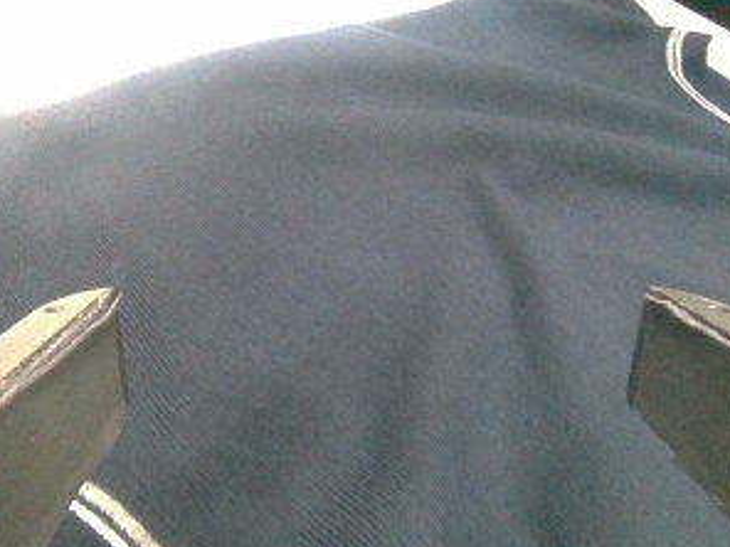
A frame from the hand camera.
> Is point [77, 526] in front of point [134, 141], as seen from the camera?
yes
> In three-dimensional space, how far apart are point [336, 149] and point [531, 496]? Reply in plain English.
About 15.8 cm apart.
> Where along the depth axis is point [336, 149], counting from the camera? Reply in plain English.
Around 24.1 cm.
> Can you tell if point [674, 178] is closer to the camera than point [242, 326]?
no
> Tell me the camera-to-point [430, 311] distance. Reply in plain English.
Point [430, 311] sits about 20.1 cm away.
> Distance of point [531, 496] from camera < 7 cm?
no
